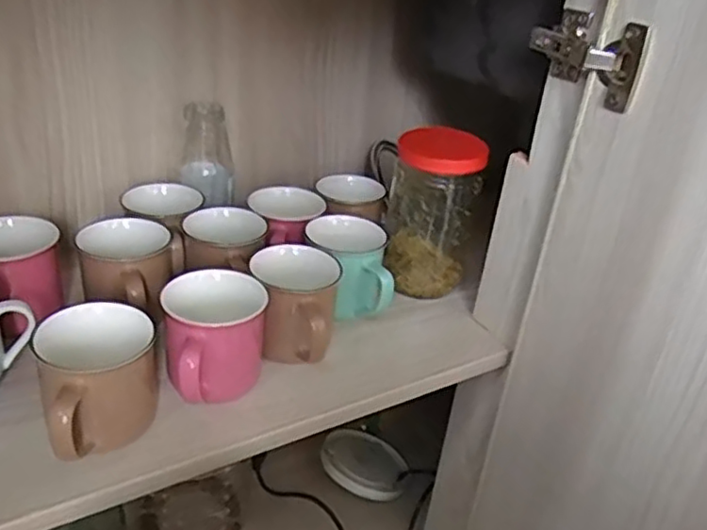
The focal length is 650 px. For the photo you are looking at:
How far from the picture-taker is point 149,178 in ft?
2.444

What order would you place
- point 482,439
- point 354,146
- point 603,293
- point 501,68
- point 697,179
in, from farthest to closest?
point 354,146, point 482,439, point 501,68, point 603,293, point 697,179

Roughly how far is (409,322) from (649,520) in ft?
0.959

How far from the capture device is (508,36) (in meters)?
0.630

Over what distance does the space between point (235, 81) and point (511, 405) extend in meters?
0.472

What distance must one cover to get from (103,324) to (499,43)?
451 mm

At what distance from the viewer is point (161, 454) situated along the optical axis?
1.741 feet

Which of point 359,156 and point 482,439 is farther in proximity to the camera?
point 359,156

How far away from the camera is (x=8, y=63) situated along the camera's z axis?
0.612 meters

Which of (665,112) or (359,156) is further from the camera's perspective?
(359,156)

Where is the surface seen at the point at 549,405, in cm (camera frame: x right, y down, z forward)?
(18.4, 13.3, 61.1)

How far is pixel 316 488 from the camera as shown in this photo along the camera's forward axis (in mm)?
974

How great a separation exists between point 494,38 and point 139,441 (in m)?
0.496

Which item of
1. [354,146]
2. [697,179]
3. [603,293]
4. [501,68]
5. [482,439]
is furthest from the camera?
[354,146]

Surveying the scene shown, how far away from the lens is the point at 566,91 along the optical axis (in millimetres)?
551

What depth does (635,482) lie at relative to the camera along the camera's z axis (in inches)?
21.85

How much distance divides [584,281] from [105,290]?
42.4 cm

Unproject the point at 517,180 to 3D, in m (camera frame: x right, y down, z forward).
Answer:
(0.157, -0.080, 0.620)

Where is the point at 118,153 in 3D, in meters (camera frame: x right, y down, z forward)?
(-0.258, -0.123, 0.714)

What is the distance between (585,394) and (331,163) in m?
0.468

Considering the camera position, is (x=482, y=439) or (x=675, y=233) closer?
(x=675, y=233)

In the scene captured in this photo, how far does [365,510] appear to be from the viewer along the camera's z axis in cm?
96.0

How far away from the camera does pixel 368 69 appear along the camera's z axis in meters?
0.843
